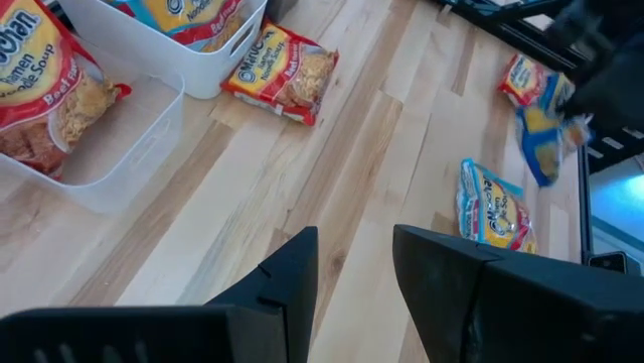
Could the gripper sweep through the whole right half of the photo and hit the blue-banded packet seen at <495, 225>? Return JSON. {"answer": "yes"}
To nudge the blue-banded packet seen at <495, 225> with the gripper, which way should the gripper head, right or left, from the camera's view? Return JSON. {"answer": "right"}
